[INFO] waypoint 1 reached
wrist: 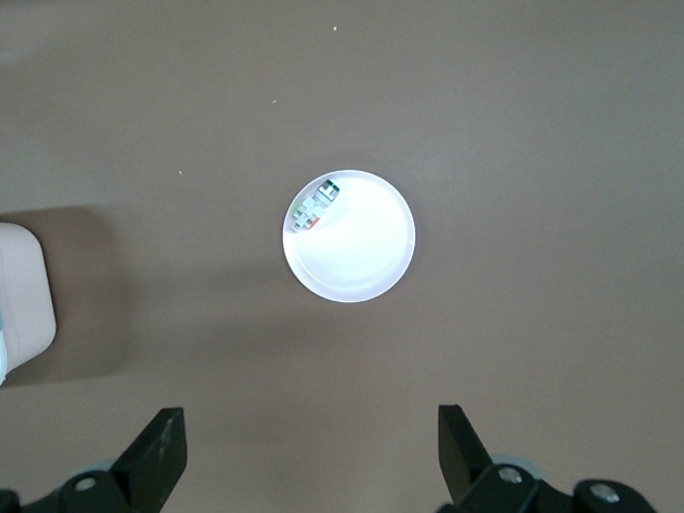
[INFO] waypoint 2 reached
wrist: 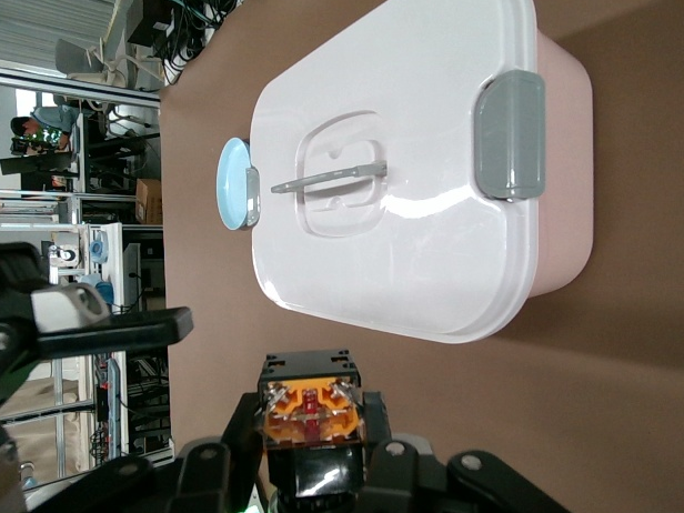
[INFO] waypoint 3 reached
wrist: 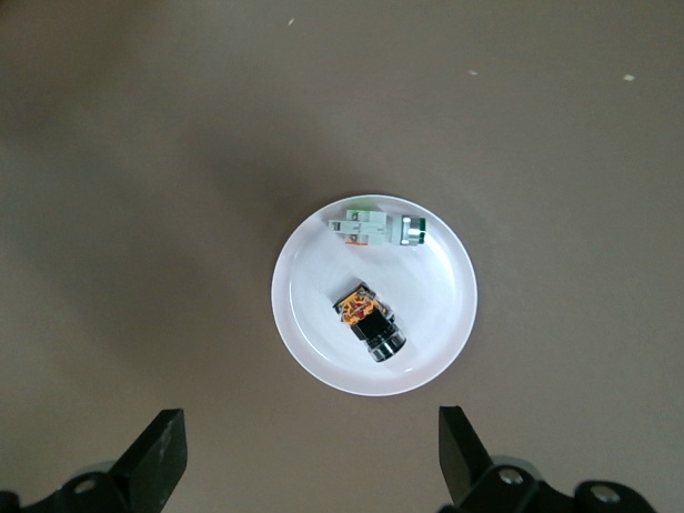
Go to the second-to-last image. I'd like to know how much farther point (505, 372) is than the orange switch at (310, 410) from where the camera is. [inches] Depth difference is 10.5in.
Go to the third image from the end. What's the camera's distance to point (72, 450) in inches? That's 26.0in.
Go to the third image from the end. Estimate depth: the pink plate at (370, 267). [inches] I'd estimate 24.2in.
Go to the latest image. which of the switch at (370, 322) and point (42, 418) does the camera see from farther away Point (42, 418), by depth.
